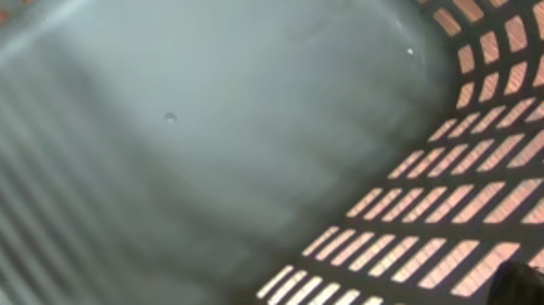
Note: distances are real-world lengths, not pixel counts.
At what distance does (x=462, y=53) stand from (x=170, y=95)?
0.648 ft

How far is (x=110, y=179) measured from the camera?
1.243ft

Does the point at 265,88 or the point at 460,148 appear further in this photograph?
the point at 265,88

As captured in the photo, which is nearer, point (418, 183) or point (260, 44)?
point (418, 183)

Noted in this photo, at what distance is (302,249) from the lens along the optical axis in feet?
1.284

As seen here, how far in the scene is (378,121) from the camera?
0.419 m

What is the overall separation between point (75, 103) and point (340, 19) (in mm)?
195

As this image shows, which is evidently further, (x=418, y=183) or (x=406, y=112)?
(x=406, y=112)

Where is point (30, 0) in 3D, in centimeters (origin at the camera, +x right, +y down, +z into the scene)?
(-16.1, -10.0, 36.8)

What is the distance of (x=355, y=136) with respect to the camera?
41.4 centimetres

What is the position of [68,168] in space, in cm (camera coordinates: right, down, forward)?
(-13.3, 1.2, 37.5)

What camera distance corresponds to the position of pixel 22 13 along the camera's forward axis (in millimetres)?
372

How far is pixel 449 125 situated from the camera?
1.322 feet

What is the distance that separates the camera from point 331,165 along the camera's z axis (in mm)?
408

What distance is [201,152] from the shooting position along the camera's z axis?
1.290 ft

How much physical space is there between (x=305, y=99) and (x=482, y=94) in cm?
10.8

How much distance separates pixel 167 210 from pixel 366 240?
0.127m

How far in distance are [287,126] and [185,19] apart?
4.05 inches

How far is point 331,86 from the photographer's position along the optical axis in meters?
0.418

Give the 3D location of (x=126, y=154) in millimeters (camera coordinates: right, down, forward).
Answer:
(-96, 2, 384)

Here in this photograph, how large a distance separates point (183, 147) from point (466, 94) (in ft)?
0.622
